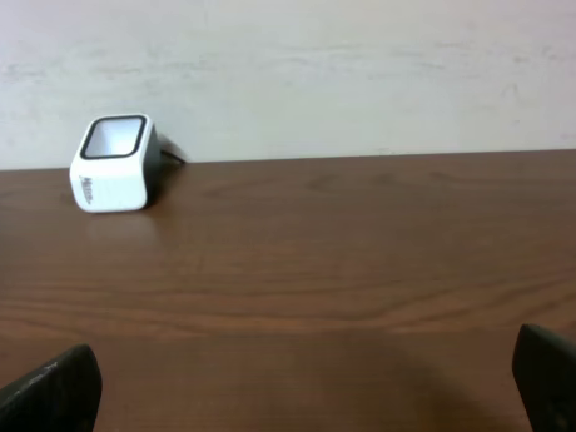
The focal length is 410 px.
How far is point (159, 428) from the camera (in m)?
0.25
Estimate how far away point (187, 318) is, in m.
0.34
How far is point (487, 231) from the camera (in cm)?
42.1
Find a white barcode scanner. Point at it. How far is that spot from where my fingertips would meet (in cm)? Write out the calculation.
Where the fingertips would meet: pixel (294, 372), depth ≈ 9.5 cm
White barcode scanner: pixel (114, 174), depth ≈ 47.0 cm
Forward = object depth - fingertip depth = 47.0 - 9.5 = 37.5 cm
Right of the fingertips ≈ -21.0 cm
Down from the fingertips ≈ -9.2 cm
Total distance = sqrt(forward^2 + right^2 + down^2) = sqrt(37.5^2 + (-21.0)^2 + (-9.2)^2) = 44.0 cm
